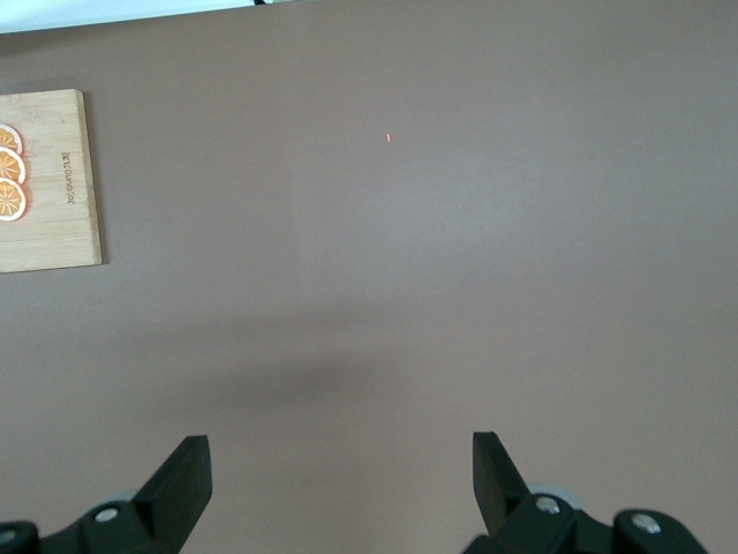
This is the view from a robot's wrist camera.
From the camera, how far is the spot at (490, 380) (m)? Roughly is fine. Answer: 0.62
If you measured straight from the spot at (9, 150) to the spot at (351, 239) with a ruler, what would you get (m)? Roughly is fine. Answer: 0.47
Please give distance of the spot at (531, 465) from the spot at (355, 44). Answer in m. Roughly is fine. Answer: 0.63
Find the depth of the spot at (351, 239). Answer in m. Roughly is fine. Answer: 0.61
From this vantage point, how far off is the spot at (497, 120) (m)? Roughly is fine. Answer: 0.59
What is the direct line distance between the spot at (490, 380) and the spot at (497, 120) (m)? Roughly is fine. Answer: 0.35
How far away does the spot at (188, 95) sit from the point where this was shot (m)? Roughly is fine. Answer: 0.61
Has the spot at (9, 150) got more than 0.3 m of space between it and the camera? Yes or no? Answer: yes
